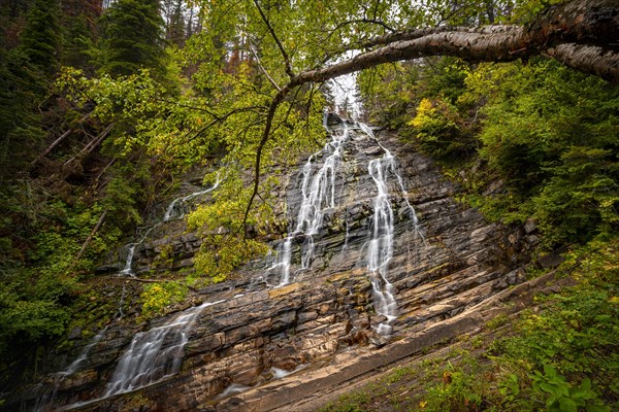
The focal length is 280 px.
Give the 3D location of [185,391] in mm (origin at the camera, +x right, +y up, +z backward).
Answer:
(-3331, -4989, -7559)

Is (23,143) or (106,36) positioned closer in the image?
(23,143)

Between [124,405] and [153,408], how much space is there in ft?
2.70

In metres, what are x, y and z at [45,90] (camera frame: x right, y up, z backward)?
(-13.68, 6.02, -14.64)

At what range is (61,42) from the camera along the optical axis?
17.0 m

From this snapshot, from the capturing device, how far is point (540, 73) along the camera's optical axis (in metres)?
9.04

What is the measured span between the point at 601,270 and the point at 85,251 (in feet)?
56.4

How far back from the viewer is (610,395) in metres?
2.22

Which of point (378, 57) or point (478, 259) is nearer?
point (378, 57)

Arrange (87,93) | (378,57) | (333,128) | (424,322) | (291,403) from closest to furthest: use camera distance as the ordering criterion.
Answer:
(378,57) → (87,93) → (291,403) → (424,322) → (333,128)

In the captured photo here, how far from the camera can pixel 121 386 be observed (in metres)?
8.22

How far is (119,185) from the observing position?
13.8 meters

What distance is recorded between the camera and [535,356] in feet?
9.59

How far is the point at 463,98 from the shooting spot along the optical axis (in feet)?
43.2

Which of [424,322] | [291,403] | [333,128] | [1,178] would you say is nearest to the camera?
[291,403]

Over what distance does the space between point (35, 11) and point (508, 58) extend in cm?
2333

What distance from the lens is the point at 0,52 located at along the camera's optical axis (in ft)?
36.6

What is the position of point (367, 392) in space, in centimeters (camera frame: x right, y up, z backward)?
(100, -320, -482)

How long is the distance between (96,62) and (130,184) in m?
7.86

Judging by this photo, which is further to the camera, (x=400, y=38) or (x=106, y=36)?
(x=106, y=36)

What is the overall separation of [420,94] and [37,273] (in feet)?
68.0

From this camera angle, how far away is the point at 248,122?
4.77 m

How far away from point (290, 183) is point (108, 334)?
10.8 m
